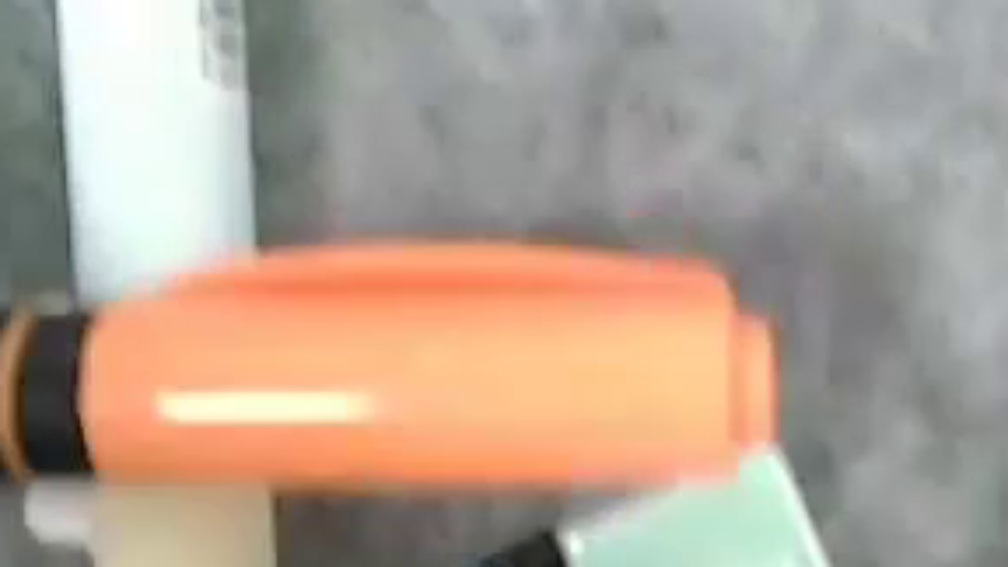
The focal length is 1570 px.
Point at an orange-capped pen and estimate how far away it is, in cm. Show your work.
Location: (397, 365)
Edge pixels: (169, 288), (169, 481)
Span in pixels = 481 − 288 = 193 px
Physical span ≈ 1.2 cm
Depth = focal length × physical span ÷ span in pixels = 1570 × 1.2 ÷ 193 = 9.8 cm
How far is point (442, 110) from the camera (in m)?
0.12
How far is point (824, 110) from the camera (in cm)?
12.7
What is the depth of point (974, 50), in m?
0.13
